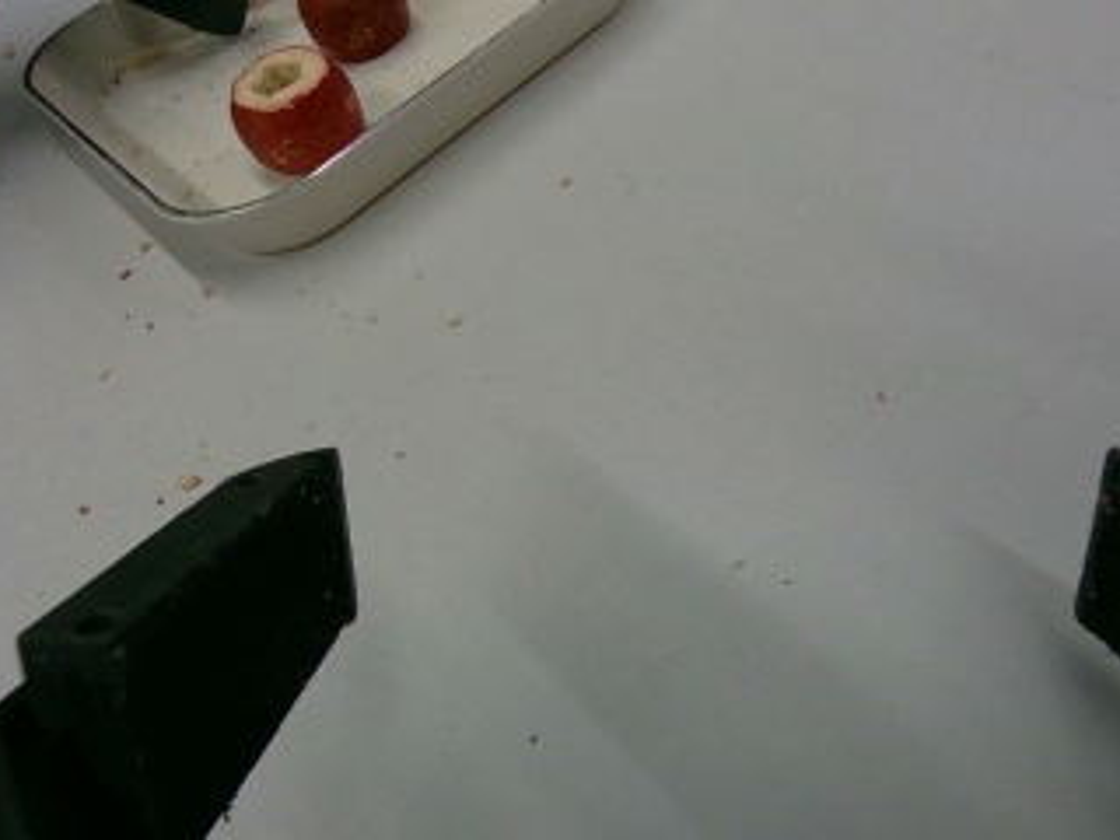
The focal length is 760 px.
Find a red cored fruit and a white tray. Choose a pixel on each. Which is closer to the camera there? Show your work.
Red cored fruit: pixel (295, 106), depth ≈ 17.9 cm
White tray: pixel (131, 78), depth ≈ 24.4 cm
Depths: 17.9 < 24.4
Answer: red cored fruit
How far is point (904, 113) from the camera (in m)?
0.167
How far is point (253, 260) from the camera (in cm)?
18.4
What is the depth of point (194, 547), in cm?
6.7
